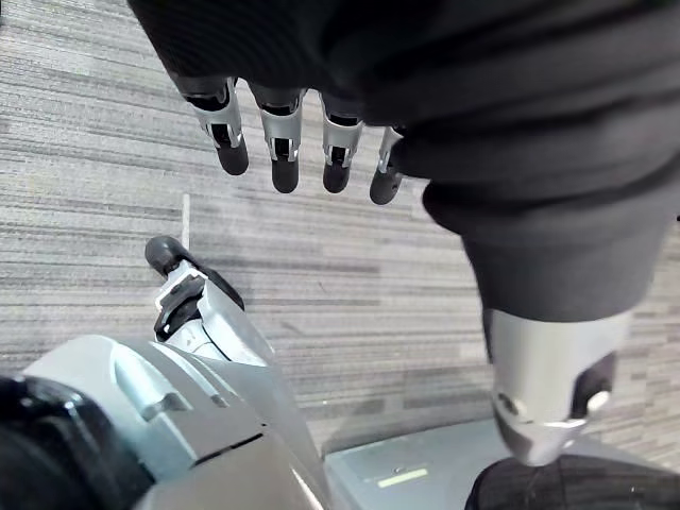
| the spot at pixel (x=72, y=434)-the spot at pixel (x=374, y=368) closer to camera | The spot at pixel (x=72, y=434) |
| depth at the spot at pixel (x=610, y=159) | 0.058 m |
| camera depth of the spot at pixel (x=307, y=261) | 0.645 m |
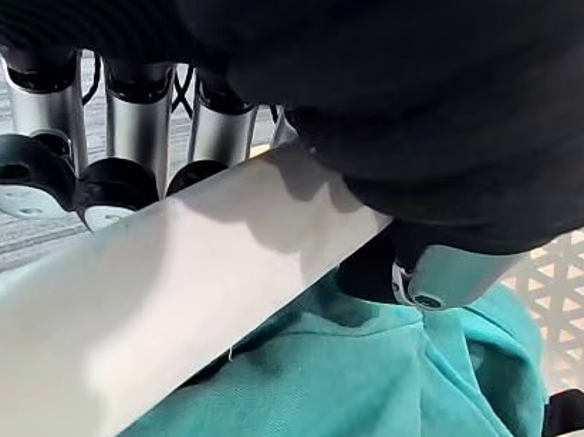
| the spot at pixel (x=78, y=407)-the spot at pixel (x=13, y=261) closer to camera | The spot at pixel (x=78, y=407) |
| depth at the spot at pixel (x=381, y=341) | 0.119 m |
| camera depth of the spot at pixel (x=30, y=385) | 0.059 m |
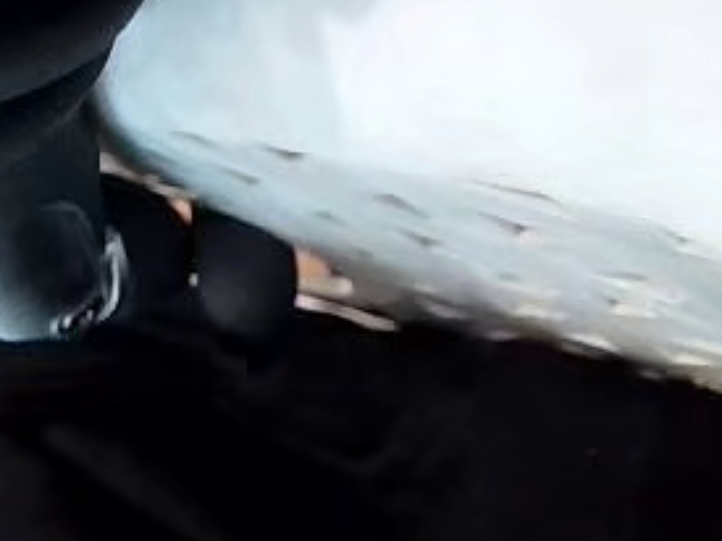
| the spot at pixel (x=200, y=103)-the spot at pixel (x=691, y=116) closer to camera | The spot at pixel (x=691, y=116) |
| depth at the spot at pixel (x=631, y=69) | 0.054 m |
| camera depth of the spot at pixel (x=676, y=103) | 0.054 m |
